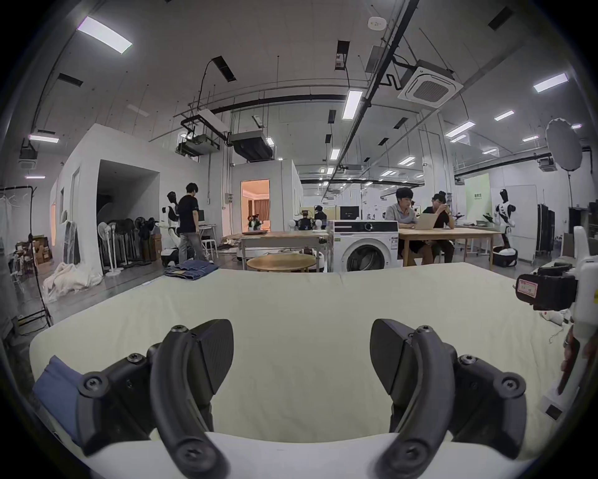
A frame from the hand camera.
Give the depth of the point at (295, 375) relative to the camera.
about 10.9 inches

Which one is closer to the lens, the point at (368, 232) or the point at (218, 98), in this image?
the point at (368, 232)

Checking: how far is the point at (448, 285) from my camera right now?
about 24.1 inches

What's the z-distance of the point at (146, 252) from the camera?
about 130.0 inches

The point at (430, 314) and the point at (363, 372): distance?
about 12.9 inches

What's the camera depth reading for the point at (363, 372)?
about 10.6 inches

